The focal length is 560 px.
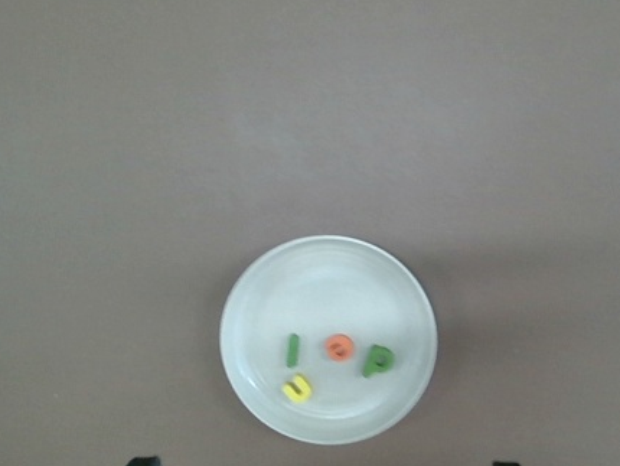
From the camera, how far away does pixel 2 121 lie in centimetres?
55.3

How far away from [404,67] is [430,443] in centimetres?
36.0

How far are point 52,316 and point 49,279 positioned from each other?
37 millimetres

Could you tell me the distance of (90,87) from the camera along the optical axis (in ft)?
1.778

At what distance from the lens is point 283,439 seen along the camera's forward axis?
1.790 ft

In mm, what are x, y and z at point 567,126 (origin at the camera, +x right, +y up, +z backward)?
(237, 99, -497)

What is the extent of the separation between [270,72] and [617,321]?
40.2cm

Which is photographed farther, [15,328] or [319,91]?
[15,328]

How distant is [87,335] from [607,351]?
0.505 meters

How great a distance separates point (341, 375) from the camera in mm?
532

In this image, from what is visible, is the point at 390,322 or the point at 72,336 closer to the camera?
the point at 390,322

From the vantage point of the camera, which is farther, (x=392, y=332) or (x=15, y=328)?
(x=15, y=328)

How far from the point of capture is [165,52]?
1.746 ft

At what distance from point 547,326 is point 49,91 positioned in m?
0.515

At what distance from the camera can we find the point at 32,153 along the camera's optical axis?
0.552m

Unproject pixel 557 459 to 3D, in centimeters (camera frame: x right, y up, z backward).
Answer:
(24.5, -22.4, -51.6)

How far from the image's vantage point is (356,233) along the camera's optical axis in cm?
52.5

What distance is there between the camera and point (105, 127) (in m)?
0.543

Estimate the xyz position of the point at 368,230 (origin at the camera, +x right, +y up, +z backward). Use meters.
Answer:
(0.056, 0.002, -0.523)

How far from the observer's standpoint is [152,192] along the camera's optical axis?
543 mm

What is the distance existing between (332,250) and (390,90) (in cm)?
15.5
